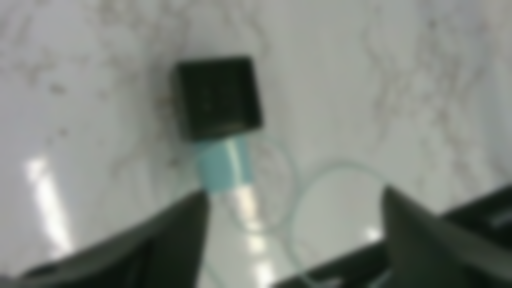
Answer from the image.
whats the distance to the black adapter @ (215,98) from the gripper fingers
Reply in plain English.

The black adapter @ (215,98) sits 0.160 metres from the gripper's fingertips.

